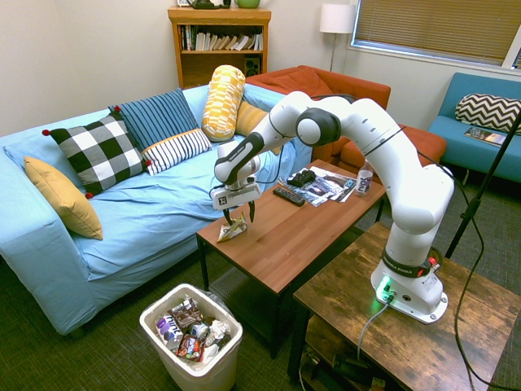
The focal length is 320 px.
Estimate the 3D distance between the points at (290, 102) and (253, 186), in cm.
45.5
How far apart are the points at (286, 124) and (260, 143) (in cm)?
10.3
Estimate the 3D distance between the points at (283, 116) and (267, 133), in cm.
7.9
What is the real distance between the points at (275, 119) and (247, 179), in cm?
35.7
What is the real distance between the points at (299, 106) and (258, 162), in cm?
31.9
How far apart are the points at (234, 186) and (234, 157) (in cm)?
20.6
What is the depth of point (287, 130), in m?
0.95
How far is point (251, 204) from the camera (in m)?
1.32
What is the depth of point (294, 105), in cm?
90.3
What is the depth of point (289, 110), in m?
0.92
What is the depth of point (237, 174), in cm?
109.2
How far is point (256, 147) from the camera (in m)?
0.99
